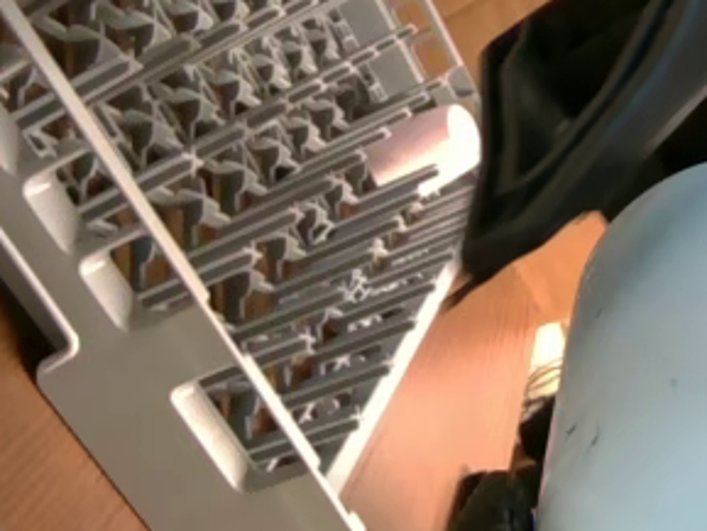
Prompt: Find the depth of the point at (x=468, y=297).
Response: From the lens, the point at (x=468, y=297) is about 84.0 centimetres away.

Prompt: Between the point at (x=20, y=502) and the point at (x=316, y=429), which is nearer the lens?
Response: Comparing the point at (x=316, y=429) with the point at (x=20, y=502), the nearer to the camera is the point at (x=20, y=502).

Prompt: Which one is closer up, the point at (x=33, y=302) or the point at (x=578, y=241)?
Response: Of the point at (x=33, y=302) and the point at (x=578, y=241), nearest the camera position is the point at (x=33, y=302).

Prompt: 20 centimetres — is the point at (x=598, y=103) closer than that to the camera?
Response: Yes.

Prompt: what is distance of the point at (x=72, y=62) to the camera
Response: The distance between the camera and the point at (x=72, y=62) comes out to 48.4 centimetres.

